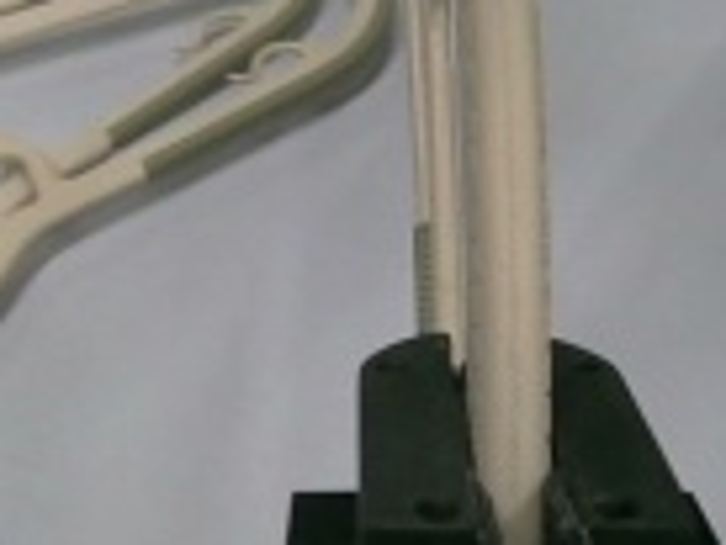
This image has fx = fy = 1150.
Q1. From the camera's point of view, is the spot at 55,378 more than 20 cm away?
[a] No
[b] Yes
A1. b

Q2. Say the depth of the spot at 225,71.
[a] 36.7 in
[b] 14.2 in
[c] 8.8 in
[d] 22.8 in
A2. b

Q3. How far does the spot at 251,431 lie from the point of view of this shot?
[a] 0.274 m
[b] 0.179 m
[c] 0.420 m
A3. a

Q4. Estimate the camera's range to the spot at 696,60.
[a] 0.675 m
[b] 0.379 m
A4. b

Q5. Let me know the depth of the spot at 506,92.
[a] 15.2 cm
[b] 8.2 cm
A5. b

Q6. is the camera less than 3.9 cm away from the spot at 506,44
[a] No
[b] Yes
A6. a

